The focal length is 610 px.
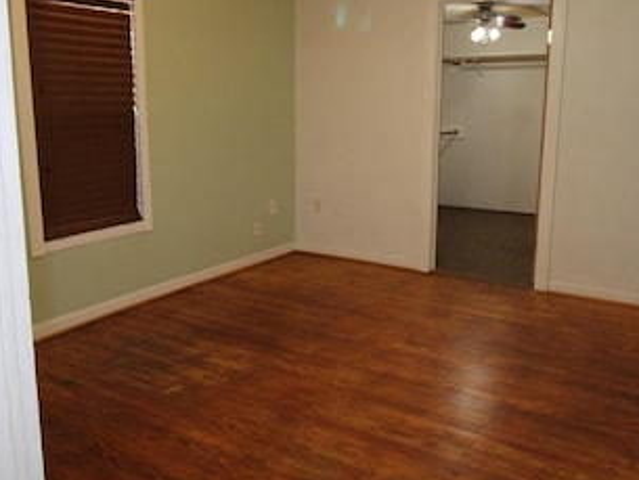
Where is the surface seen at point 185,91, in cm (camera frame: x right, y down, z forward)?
(-92, -102, 414)

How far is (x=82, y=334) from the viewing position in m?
3.52

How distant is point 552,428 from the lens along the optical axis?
2.52 meters

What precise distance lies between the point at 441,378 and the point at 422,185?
2.06 metres

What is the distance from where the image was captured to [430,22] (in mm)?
4418

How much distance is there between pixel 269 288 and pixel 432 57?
208cm

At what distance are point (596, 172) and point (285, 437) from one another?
2.79m

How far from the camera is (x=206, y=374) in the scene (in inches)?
119

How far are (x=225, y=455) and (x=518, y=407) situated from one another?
129 cm

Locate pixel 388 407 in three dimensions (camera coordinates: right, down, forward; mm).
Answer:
(304, 733, 2686)

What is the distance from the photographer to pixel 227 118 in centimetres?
451

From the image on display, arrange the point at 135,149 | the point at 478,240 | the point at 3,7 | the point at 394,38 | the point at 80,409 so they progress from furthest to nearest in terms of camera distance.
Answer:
the point at 478,240, the point at 394,38, the point at 135,149, the point at 80,409, the point at 3,7

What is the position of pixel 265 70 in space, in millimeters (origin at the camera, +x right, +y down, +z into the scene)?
(-431, -1347, 4785)

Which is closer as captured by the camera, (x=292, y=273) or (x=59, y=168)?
(x=59, y=168)

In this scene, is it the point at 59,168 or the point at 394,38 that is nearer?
the point at 59,168

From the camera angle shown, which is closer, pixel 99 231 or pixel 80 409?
pixel 80 409

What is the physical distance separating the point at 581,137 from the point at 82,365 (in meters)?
3.35

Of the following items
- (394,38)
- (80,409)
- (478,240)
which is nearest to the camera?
(80,409)

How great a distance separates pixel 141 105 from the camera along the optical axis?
3.85 metres

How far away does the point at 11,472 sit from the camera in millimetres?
610

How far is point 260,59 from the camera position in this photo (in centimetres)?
473

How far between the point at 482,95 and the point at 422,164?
321 centimetres

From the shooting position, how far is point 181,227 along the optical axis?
429 cm
